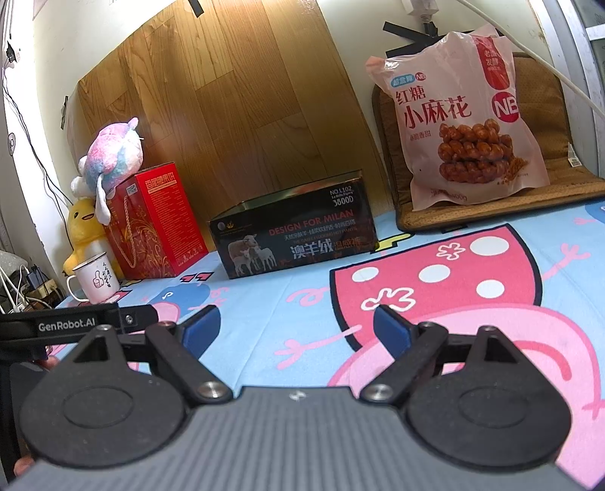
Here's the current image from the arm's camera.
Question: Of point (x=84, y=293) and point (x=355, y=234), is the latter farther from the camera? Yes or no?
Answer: No

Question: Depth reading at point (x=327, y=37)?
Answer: Approx. 347 mm

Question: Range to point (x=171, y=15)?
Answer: Approx. 387 mm

